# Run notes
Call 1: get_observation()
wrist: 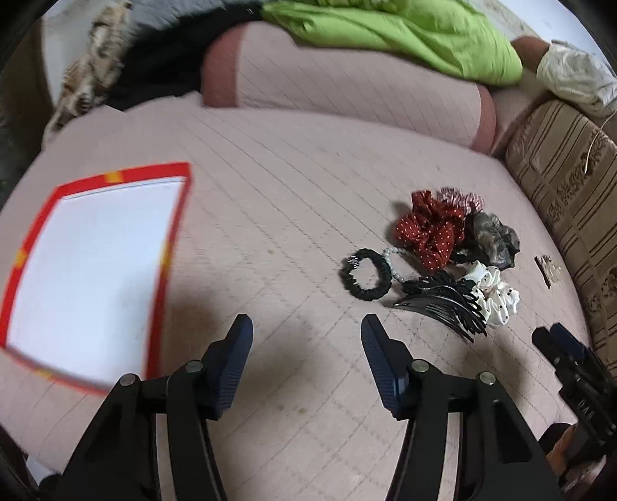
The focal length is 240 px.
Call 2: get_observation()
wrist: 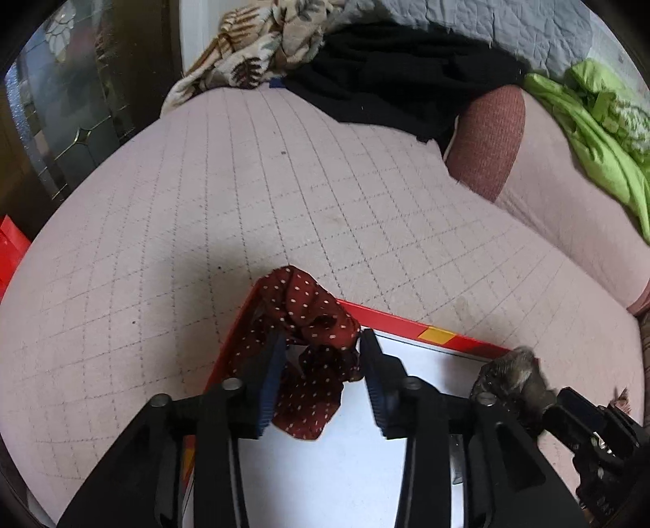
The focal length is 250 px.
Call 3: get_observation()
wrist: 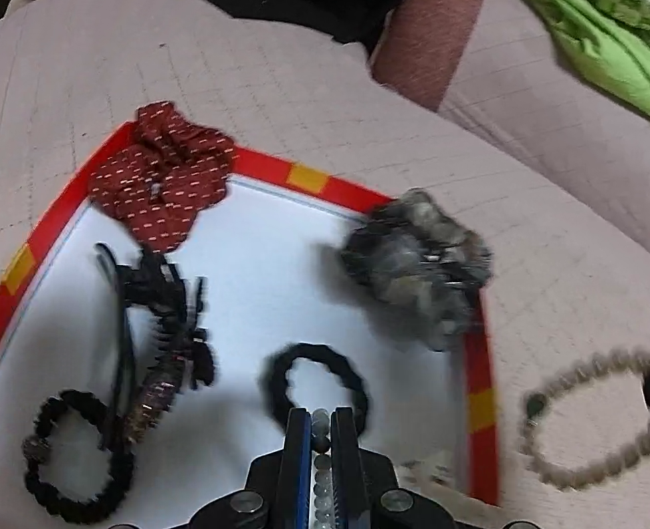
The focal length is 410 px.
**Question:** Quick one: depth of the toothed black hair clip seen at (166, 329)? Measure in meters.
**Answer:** 0.16 metres

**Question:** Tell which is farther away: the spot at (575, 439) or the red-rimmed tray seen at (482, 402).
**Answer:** the spot at (575, 439)

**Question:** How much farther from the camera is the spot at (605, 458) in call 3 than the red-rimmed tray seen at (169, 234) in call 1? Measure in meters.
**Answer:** 0.05 metres

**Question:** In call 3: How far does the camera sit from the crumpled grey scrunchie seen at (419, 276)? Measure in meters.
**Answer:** 0.21 metres

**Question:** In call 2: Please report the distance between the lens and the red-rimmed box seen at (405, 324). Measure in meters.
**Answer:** 0.16 metres

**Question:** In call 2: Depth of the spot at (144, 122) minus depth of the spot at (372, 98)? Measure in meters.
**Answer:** 0.20 metres

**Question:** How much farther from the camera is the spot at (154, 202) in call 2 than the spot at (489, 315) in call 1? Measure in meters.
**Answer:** 0.03 metres

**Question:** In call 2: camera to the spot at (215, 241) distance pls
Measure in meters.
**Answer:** 0.21 metres

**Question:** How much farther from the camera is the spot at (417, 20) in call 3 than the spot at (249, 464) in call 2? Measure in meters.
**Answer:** 0.36 metres

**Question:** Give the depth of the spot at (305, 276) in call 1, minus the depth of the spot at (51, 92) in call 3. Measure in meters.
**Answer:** -0.06 metres

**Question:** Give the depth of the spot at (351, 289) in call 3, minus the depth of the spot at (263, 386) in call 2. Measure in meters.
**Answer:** 0.17 metres

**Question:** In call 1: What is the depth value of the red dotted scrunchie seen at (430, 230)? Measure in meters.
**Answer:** 0.25 metres

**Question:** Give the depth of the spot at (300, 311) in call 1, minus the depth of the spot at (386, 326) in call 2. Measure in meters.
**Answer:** 0.04 metres

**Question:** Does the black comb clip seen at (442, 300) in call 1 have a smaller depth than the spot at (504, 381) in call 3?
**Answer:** yes

